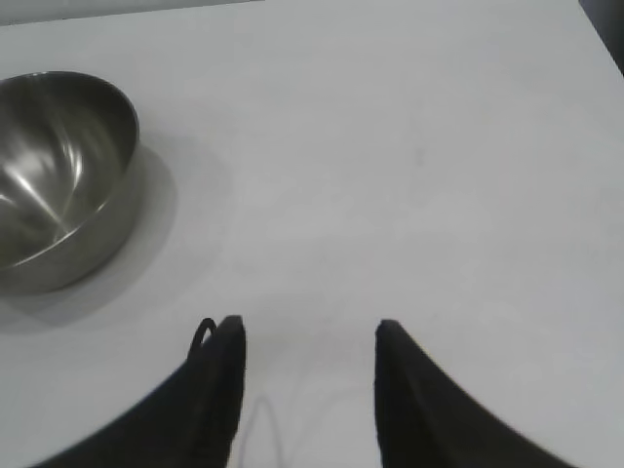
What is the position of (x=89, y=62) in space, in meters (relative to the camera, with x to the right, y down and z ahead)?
(-0.245, -0.174, 0.547)

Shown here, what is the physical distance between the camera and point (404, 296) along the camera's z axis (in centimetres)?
35.0

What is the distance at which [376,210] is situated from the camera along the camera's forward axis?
398 mm

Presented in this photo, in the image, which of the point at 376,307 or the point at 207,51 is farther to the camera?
the point at 207,51

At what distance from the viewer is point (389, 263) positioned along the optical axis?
0.367m

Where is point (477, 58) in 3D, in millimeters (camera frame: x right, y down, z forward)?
(163, -165, 506)

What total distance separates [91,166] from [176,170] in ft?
0.228

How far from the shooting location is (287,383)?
0.318 meters

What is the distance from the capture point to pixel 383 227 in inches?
15.24

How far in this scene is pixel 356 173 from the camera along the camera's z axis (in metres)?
0.424

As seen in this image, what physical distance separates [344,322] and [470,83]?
0.280 metres

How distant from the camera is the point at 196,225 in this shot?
0.400 meters

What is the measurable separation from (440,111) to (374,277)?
190mm

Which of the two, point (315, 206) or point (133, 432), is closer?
point (133, 432)

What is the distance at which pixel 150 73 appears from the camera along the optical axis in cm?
52.8

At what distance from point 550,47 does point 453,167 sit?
19.9 cm

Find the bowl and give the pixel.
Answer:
[58,175]

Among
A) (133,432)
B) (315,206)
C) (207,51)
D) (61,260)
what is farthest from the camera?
(207,51)
